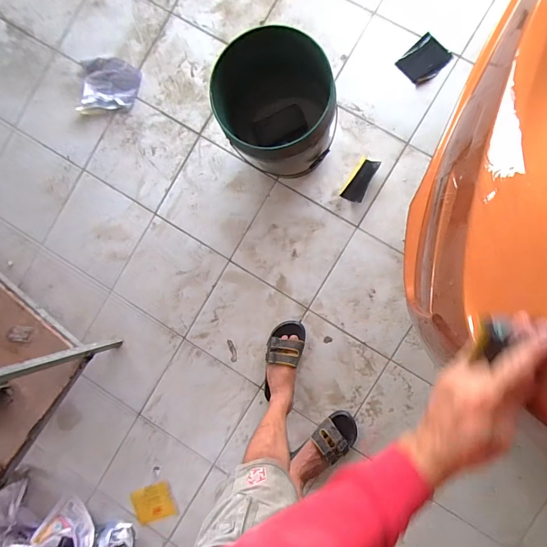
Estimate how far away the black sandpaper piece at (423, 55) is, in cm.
109.2
